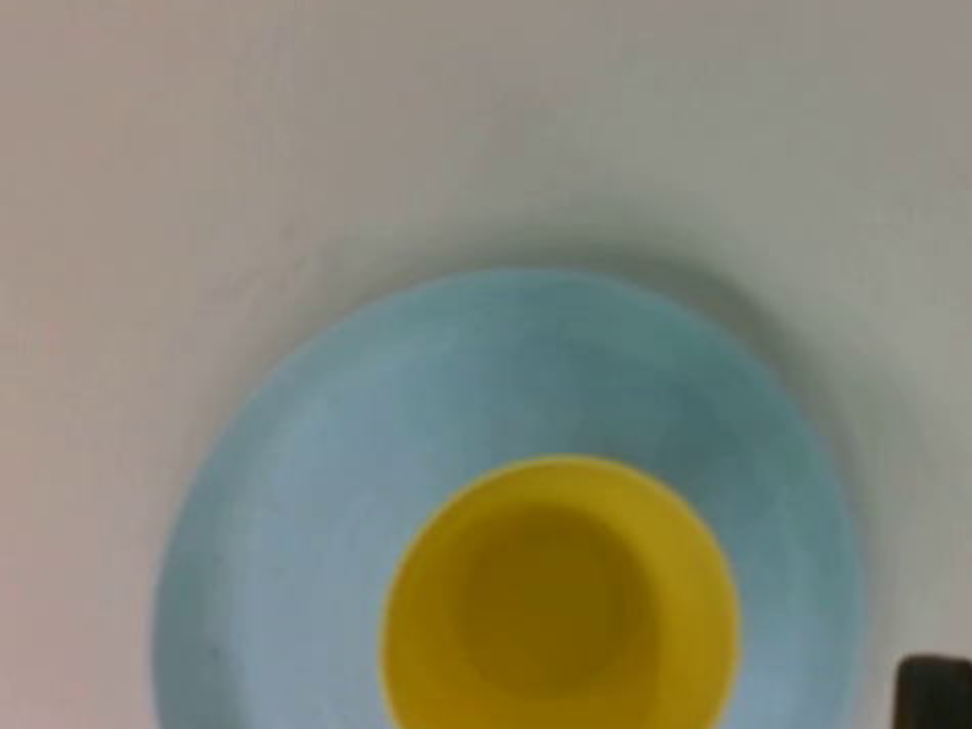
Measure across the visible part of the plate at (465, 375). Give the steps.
Real size: about 19.2 cm
Edge pixels: (162, 574), (862, 574)
Size in the image = 862 - 162 = 700 px
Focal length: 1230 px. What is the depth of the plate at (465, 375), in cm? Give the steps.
Depth = focal length * real size / size in the image = 1230 * 19.2 / 700 = 33.7 cm
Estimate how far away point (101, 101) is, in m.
0.339
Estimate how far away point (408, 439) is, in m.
0.343
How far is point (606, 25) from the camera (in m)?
0.352
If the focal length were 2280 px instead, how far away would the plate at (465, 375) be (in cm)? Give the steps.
Depth = focal length * real size / size in the image = 2280 * 19.2 / 700 = 62.5 cm
